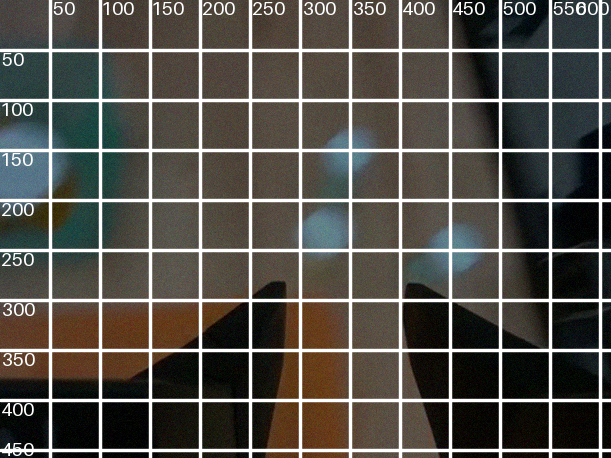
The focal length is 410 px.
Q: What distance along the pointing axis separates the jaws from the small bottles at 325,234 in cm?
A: 11.6 cm
